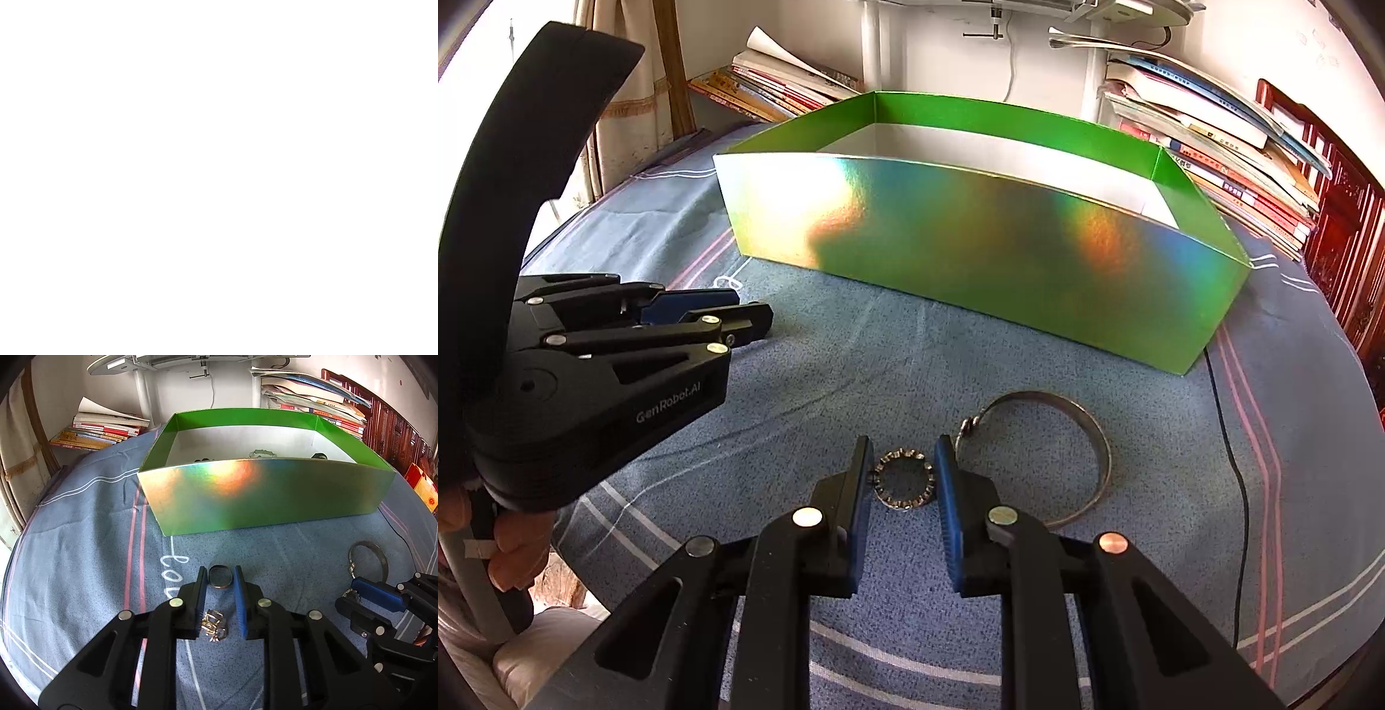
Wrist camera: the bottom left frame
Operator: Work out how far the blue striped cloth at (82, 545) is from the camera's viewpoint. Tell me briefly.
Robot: The blue striped cloth at (82, 545) sits about 15.3cm away.
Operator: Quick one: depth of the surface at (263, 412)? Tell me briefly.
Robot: Somewhere near 23.3cm.
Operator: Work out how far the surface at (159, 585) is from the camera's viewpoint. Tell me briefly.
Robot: Around 12.7cm.
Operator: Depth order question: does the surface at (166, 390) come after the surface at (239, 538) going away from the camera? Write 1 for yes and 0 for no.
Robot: 1
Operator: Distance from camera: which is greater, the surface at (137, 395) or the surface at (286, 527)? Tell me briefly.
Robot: Looks like the surface at (137, 395).
